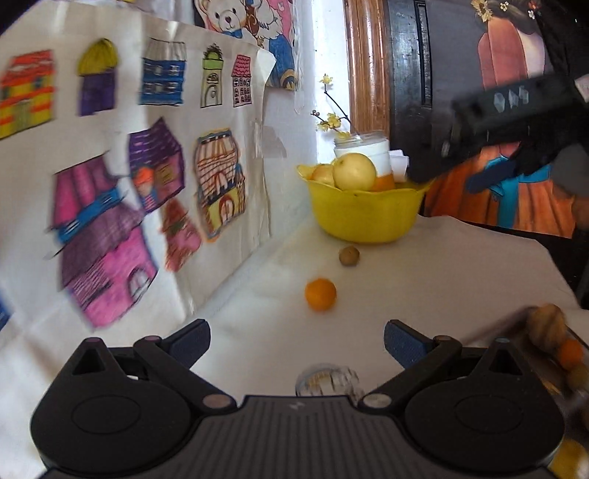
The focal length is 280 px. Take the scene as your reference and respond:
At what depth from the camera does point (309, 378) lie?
213mm

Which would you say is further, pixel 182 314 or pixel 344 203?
pixel 344 203

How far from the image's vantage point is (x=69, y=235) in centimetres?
12.6

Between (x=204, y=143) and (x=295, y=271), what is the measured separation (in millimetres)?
197

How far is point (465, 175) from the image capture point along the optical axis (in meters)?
0.633

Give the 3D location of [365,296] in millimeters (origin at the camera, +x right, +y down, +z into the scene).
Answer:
(78, 46, 306)

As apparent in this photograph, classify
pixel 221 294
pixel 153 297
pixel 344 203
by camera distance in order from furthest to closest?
pixel 344 203 → pixel 221 294 → pixel 153 297

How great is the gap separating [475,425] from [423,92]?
29.57 inches

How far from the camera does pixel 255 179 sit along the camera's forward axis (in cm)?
32.3

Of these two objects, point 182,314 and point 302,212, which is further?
point 302,212

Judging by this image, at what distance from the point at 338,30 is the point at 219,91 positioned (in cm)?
34.2

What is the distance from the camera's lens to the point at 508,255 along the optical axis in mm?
361

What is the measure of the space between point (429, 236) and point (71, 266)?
18.67 inches

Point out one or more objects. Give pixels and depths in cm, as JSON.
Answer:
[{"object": "white tabletop", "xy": [423, 280], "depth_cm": 32.4}, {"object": "wall drawings", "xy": [147, 166], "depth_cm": 17.6}]

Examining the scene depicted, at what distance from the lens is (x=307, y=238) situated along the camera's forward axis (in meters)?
0.433

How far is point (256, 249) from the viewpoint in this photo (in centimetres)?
35.6

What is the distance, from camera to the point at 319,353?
0.237 m

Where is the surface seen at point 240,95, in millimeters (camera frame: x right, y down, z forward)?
(-63, -177, 259)
